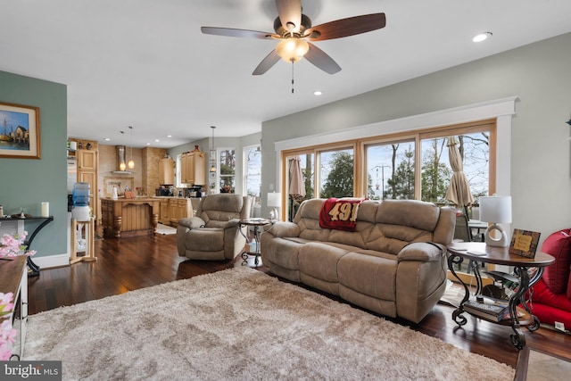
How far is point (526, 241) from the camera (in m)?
2.154
